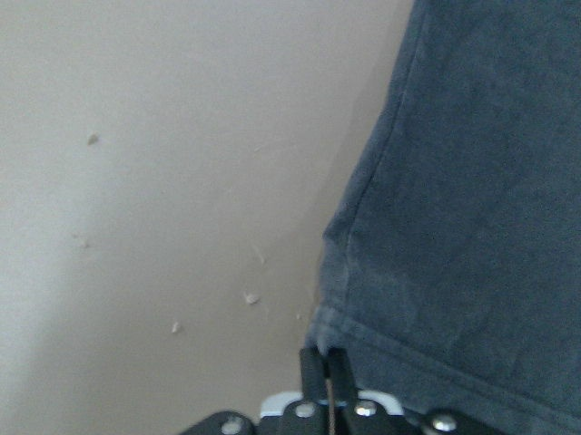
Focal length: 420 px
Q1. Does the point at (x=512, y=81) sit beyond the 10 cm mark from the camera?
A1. yes

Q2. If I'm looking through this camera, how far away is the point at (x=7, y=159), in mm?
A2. 180 mm

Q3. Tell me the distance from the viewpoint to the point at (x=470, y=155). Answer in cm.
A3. 18.6 cm

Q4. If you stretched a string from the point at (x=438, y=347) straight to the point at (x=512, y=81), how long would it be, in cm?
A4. 12.3 cm

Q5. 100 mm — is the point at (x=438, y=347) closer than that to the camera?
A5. no

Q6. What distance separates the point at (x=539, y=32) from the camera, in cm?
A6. 19.0 cm

